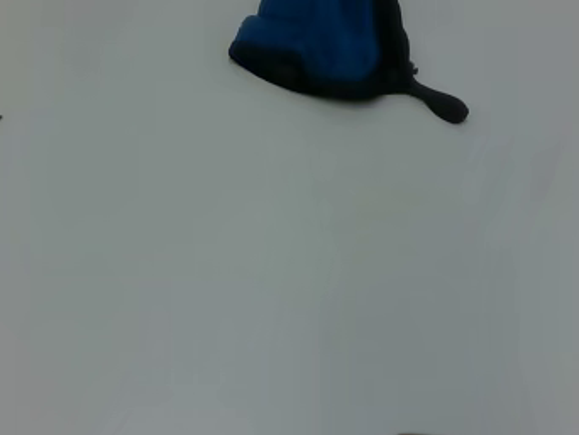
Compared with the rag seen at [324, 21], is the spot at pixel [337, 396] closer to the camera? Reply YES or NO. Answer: YES
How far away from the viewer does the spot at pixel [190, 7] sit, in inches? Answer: 25.1 in
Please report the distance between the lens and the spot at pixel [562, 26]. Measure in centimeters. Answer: 62.9 cm
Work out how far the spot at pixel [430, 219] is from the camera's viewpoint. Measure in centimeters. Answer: 55.2 cm
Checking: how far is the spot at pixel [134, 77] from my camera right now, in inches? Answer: 23.9 in
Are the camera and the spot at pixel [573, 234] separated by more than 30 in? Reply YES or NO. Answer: NO
